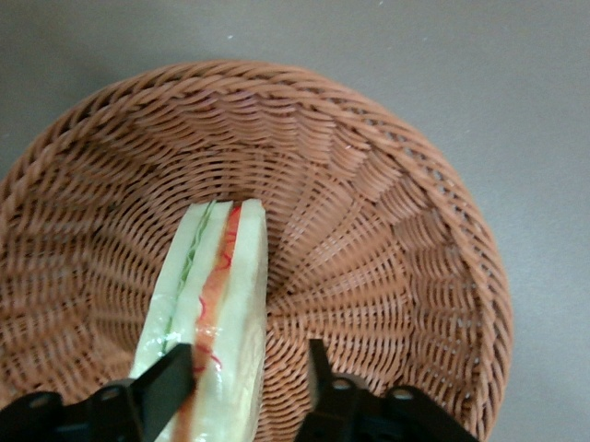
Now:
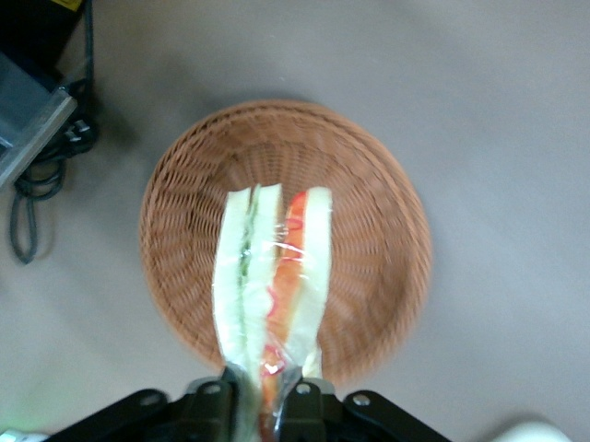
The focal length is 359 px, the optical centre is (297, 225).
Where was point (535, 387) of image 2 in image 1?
out of view
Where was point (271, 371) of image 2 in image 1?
moved
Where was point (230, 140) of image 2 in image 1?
[142, 140]
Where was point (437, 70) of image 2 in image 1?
[485, 21]
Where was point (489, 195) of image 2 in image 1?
[567, 218]
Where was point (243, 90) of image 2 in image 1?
[164, 58]
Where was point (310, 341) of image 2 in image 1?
moved
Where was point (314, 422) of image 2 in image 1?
on the gripper
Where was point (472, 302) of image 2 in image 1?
[544, 381]
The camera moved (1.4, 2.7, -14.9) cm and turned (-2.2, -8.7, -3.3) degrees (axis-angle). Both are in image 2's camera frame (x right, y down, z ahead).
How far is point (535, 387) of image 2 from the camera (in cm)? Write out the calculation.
Same point in image 1: out of view, so can't triangulate
Depth by eye ≈ 36.5 cm
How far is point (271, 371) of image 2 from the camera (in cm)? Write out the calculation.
Same point in image 1: it moved, so can't triangulate
Depth by eye ≈ 12.3 cm
